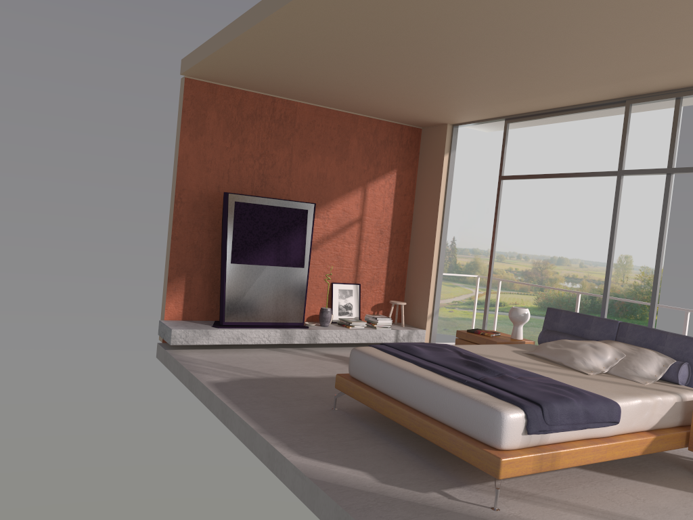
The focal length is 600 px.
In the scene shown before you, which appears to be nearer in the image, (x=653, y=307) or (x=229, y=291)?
(x=653, y=307)

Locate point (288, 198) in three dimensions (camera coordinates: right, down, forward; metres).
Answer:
(-0.75, -0.80, 7.82)

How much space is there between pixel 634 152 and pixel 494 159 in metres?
5.41

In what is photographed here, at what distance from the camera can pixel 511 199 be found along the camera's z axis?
968 inches

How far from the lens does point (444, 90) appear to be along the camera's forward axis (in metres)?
6.50

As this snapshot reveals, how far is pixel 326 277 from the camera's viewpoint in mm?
8211

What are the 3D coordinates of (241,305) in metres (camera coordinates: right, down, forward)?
(-1.25, 0.53, 7.12)

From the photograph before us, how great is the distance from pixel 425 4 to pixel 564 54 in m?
1.46

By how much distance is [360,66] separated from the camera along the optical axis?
5.88m

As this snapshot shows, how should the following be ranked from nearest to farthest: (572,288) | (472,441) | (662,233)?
1. (472,441)
2. (662,233)
3. (572,288)

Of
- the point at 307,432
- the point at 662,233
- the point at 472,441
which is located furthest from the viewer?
the point at 662,233

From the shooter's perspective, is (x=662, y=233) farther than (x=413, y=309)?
No

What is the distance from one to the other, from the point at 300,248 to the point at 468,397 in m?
4.03

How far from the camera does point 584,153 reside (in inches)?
948

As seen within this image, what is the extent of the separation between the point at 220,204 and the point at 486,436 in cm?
476

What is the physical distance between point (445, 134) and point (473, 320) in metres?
2.74

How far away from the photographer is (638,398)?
13.9 ft

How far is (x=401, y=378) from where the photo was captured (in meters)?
4.42

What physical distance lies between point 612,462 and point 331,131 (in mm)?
5269

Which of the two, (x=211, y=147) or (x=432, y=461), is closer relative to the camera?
(x=432, y=461)

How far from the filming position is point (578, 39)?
4570 mm

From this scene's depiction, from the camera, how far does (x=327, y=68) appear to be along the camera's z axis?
607cm

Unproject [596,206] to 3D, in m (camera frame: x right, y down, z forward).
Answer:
(10.03, -2.13, 24.06)
